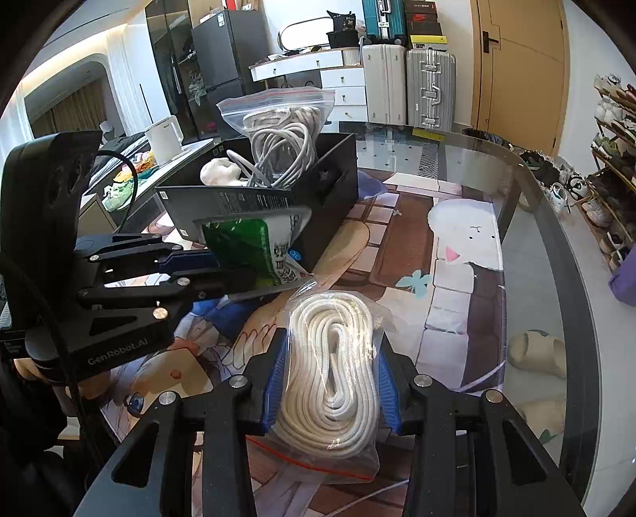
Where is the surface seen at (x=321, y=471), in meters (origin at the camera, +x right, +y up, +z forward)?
(-0.005, -0.104, 0.099)

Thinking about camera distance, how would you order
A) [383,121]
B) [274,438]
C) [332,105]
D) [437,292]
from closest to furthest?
[274,438] < [332,105] < [437,292] < [383,121]

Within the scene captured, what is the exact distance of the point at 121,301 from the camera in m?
0.085

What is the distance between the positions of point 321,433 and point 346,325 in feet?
0.176

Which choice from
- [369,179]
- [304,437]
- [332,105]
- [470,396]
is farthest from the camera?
[369,179]

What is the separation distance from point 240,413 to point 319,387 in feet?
0.143

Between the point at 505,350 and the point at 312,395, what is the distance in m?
0.128

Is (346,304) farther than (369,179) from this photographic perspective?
No

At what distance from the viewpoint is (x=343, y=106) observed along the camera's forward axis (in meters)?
1.578

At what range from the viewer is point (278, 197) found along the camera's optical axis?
0.471 ft

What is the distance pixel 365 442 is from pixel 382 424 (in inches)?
1.21

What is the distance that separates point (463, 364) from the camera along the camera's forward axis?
129 mm

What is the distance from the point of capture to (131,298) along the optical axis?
3.48 inches

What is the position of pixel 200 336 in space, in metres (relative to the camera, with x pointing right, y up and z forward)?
(-0.098, -0.046, 0.163)

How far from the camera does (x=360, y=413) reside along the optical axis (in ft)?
0.309

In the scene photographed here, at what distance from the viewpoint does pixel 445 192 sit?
25.4 cm

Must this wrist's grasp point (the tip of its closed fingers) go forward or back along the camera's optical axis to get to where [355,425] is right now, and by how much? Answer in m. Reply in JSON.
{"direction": "back", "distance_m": 0.038}

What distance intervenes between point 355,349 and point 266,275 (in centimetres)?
8.5

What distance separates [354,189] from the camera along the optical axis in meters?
0.234

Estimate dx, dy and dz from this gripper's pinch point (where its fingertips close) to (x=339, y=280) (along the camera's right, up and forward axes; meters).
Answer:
(0.006, 0.032, 0.055)

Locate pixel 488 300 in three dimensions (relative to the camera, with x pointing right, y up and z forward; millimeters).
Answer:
(119, -19, 155)

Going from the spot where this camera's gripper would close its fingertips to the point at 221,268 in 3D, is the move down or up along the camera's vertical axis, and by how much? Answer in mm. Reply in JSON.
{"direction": "up", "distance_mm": 41}

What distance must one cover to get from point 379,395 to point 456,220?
194 mm

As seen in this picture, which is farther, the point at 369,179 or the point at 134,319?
the point at 369,179

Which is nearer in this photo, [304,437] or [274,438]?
[304,437]

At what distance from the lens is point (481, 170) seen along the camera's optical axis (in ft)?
1.141

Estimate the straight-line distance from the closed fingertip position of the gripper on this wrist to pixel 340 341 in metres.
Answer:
0.017
